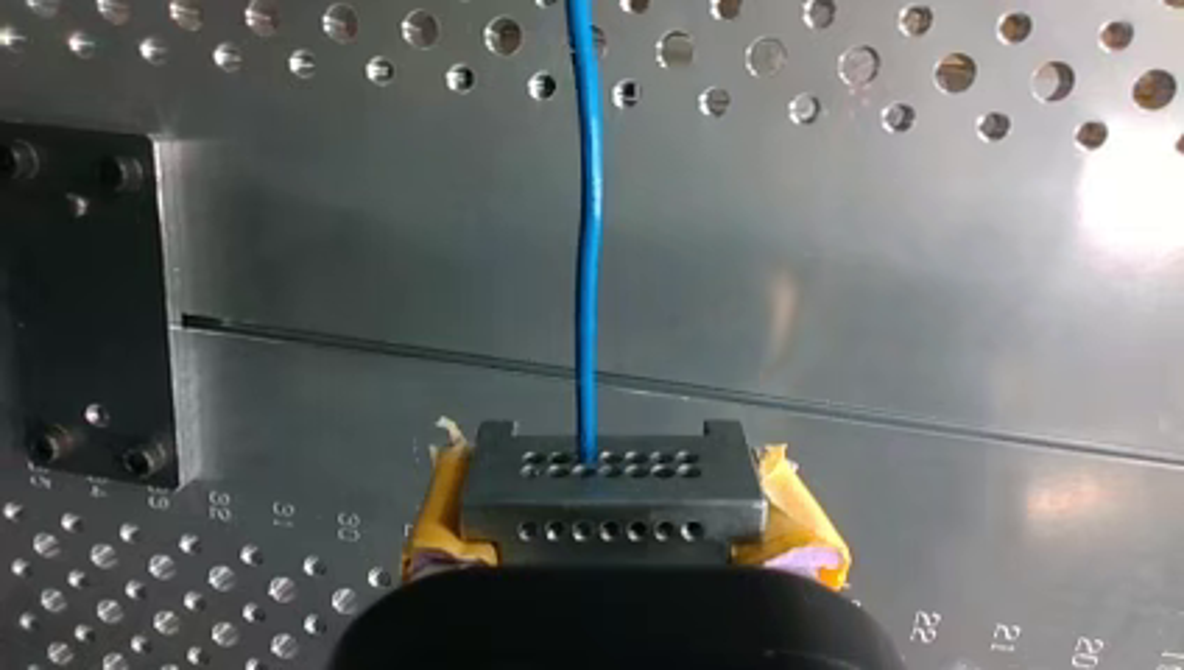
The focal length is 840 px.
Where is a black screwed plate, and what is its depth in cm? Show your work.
Pixel: (85, 294)
Endpoints: (71, 130), (97, 475)
Span in the image = √((97 − 71)² + (475 − 130)²) = 346 px
Physical span ≈ 9.7 cm
Distance from the camera = focal length × physical span / span in the image = 840 × 9.7 / 346 = 23.5 cm
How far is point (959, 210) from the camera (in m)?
0.189
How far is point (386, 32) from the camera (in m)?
0.199
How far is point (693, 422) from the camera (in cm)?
21.5
